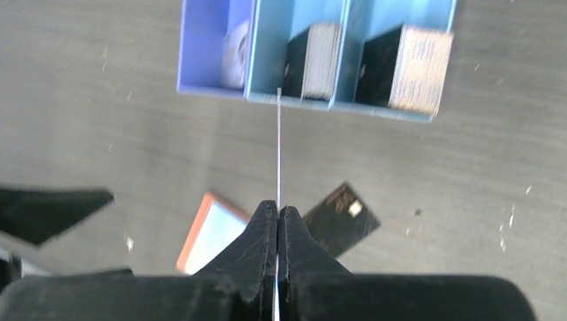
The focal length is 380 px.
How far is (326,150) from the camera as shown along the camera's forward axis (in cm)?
36.9

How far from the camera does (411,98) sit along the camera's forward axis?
0.257 meters

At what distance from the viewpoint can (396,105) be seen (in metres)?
0.262

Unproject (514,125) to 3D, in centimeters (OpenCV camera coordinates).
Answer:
(18.7, -2.8, 30.3)

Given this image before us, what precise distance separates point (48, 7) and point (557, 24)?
57.2 centimetres

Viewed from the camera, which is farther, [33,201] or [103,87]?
[103,87]

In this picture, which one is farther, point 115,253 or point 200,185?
point 115,253

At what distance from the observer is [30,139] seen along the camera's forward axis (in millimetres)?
546

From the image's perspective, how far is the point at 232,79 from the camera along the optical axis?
388 millimetres

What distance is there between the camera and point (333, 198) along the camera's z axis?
0.371m

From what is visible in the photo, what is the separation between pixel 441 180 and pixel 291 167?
5.59 inches

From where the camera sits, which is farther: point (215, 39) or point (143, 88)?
point (143, 88)

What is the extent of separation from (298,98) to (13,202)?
223mm

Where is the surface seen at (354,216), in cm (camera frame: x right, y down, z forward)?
(6.8, 5.4, 36.4)

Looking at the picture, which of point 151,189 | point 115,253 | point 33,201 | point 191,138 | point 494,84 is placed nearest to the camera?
point 33,201

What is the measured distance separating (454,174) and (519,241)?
75 mm

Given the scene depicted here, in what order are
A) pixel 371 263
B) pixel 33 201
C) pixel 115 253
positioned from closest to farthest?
pixel 33 201 → pixel 371 263 → pixel 115 253

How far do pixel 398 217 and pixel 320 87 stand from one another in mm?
147

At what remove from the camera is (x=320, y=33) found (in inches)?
11.15

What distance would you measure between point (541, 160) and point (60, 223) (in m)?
0.386

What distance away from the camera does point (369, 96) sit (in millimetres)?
316

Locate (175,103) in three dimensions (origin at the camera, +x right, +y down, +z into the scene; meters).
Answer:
(-0.124, -0.066, 0.435)

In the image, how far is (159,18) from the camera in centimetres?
43.3
